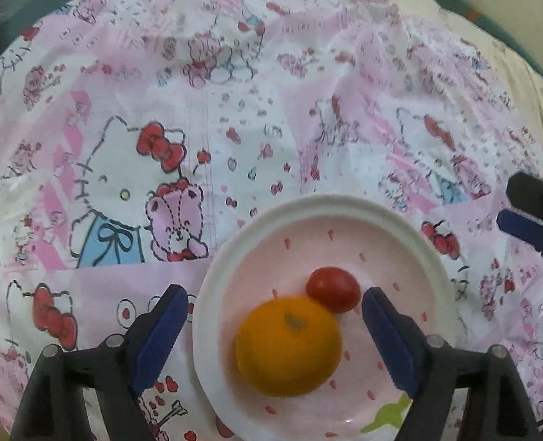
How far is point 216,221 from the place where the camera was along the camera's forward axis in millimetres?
177

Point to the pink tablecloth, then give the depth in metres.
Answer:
[232, 123], 0.206 metres

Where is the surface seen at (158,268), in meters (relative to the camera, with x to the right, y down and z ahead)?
(-0.075, 0.032, 0.154)

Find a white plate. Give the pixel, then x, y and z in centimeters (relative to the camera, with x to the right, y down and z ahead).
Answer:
(416, 242), at (11.9, 1.8, 18.3)

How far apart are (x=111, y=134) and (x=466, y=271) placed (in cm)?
35.2

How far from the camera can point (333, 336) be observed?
0.130 m

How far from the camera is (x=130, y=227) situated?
0.522 feet

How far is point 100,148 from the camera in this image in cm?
17.4

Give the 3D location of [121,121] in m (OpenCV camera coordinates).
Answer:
(-0.136, -0.090, 0.188)

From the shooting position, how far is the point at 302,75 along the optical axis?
0.249m

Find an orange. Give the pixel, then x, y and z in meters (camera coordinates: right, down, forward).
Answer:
(288,346), at (0.009, 0.065, 0.118)

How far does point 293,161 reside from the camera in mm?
198

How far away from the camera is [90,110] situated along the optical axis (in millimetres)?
176

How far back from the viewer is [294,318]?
131 mm

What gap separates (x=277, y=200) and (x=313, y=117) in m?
0.089

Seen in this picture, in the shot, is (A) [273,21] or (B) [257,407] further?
(A) [273,21]

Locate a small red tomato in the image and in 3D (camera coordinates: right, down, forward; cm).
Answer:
(333, 289), at (4.0, 4.5, 15.8)

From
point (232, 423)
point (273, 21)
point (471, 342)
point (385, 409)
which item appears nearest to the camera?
point (232, 423)

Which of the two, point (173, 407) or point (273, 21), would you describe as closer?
point (173, 407)

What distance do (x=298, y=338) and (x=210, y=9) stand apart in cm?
38.0

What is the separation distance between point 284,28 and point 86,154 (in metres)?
0.287
